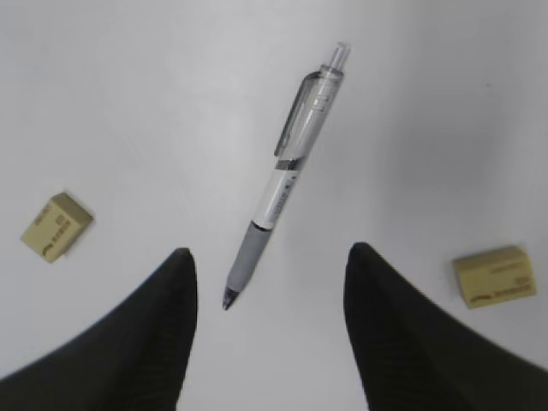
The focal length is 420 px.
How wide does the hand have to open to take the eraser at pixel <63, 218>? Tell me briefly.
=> To fit around the eraser at pixel <63, 218>, the fingers should spread 0.9in.
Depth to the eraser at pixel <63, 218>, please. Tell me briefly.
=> Relative to the camera, the eraser at pixel <63, 218> sits at a depth of 8.6in.
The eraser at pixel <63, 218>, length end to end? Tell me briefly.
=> The overall length of the eraser at pixel <63, 218> works out to 1.3in.
